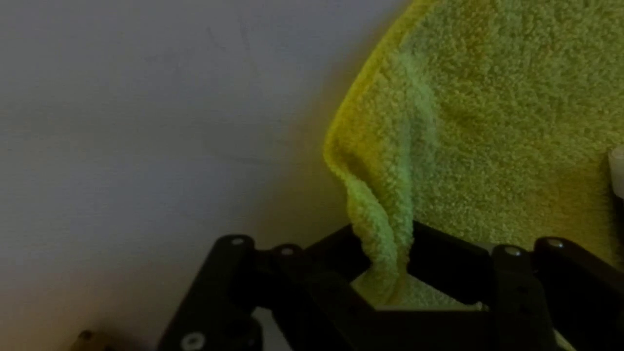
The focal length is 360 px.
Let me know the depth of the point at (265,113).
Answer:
Approx. 134 mm.
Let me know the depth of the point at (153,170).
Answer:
Approx. 139 mm.
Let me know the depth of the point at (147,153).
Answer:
Approx. 136 mm.
